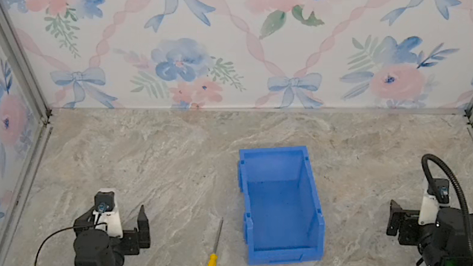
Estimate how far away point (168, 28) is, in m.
1.064
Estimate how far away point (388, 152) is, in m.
1.140
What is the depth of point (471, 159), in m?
1.125
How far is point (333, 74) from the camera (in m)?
1.175
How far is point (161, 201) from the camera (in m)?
1.051
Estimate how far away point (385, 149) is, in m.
1.144
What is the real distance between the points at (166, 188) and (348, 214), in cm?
42.7
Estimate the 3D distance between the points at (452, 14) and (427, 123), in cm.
29.1
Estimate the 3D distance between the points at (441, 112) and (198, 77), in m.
0.674
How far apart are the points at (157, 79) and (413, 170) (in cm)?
68.5
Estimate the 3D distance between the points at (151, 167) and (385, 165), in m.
0.576
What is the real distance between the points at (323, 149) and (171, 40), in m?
0.463
